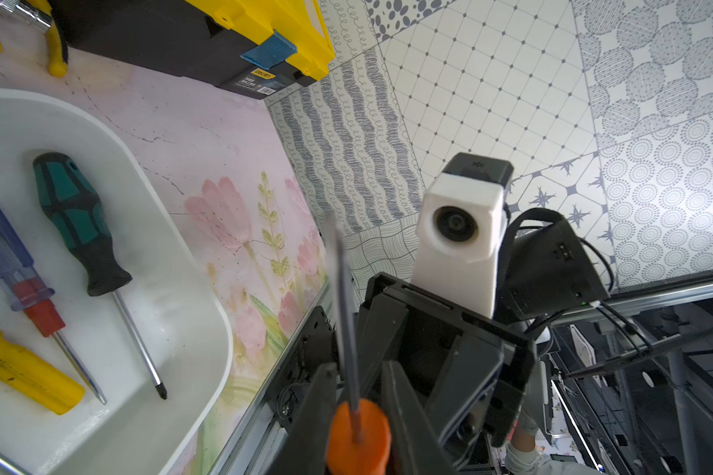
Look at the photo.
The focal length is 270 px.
Q1. Which way is the yellow-handled screwdriver at 52,380, left or right of the gripper jaws?
A1. left

Q2. please estimate depth for the yellow-handled screwdriver at 52,380
A rough figure will do.
A2. around 0.18 meters

